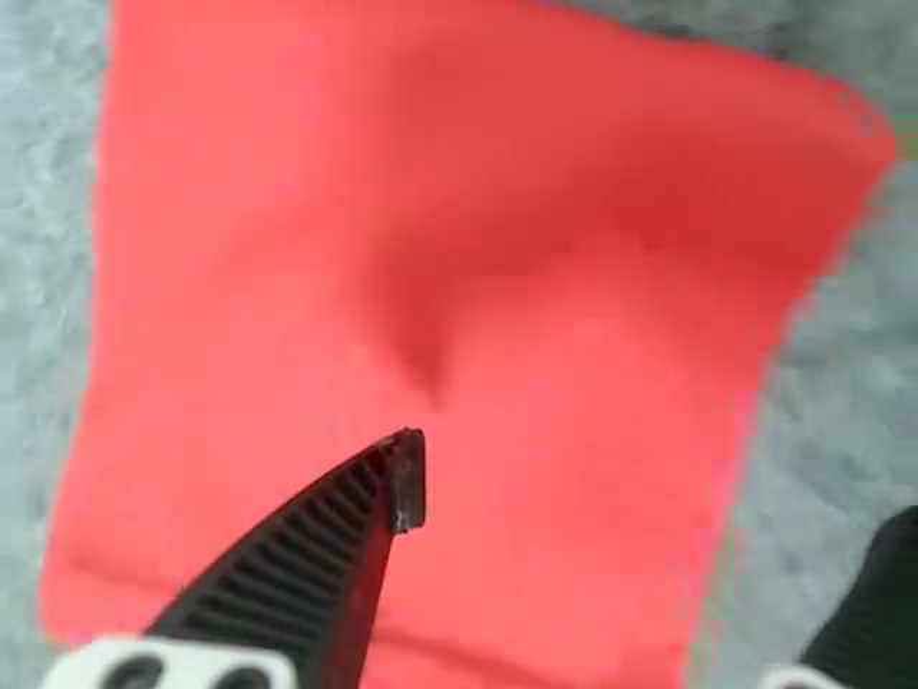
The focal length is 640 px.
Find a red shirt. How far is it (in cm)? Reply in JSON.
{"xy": [474, 259], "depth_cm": 15.3}
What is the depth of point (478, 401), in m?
0.164
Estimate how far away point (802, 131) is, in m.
0.136
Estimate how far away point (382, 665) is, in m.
0.194
